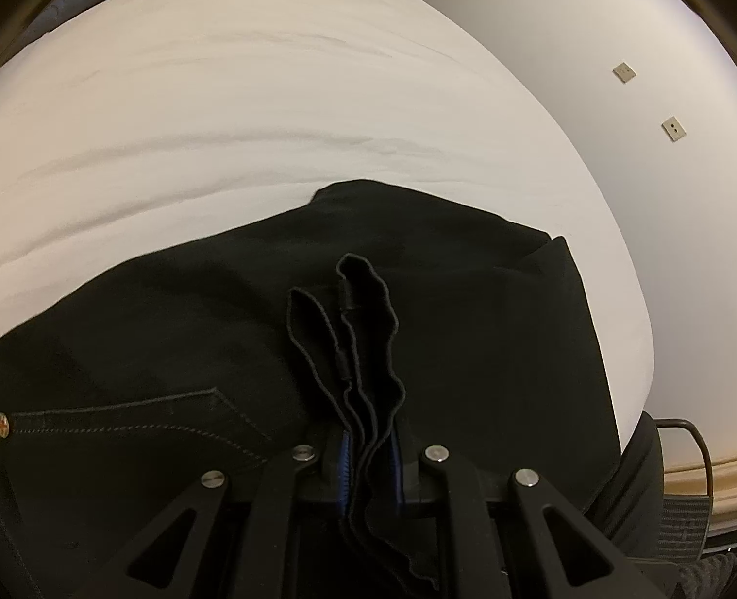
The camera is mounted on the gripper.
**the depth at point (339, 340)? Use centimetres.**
11.3 centimeters

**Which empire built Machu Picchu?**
The Inca Empire

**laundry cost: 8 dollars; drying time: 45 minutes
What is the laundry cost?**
8 dollars

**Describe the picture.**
A gripper is pinching the fabric of a dark garment spread out on a pale-covered surface, with a plain wall to the right.

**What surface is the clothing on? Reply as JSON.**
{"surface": "bed with a white sheet"}

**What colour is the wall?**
The wall is white.

